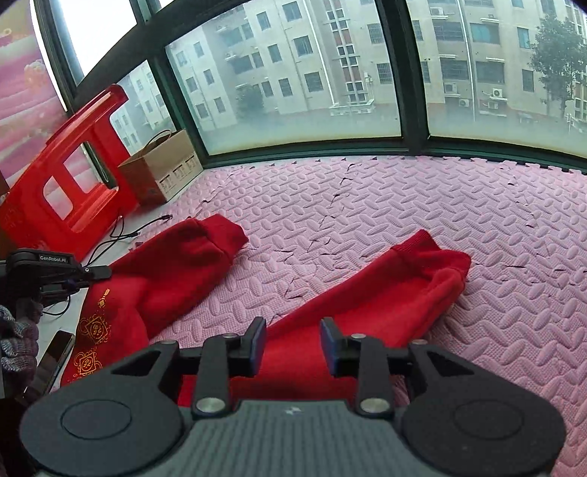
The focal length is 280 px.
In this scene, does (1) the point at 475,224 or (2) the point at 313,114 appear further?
(2) the point at 313,114

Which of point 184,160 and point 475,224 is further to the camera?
point 184,160

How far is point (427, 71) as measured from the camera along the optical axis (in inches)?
16.54

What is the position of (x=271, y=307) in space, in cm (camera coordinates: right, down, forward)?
(-2.4, 7.3, 29.3)

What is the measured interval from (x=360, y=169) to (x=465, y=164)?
0.198m

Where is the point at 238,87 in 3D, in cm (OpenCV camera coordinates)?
(-13.7, -38.1, 62.1)

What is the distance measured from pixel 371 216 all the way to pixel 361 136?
29.4 centimetres

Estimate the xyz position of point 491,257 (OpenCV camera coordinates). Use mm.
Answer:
(221, 18, 254)

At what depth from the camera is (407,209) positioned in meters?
0.361

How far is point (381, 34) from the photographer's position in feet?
1.350

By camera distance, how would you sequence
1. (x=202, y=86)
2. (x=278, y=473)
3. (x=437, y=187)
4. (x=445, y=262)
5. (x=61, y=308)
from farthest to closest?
(x=202, y=86), (x=61, y=308), (x=437, y=187), (x=445, y=262), (x=278, y=473)

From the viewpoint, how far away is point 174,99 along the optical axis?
0.672 m

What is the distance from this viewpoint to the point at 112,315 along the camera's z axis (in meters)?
0.264

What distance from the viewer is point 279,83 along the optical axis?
1.886 feet

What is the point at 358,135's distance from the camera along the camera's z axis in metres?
0.585

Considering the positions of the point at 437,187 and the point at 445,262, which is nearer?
the point at 445,262

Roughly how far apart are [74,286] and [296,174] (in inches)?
16.68

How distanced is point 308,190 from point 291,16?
15.31 inches

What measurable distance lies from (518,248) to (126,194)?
89.3cm

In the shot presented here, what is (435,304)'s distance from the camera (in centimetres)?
19.2

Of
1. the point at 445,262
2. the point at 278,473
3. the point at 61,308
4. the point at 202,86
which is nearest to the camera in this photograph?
the point at 278,473

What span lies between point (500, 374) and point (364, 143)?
1.691 ft

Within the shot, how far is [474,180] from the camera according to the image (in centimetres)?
37.3
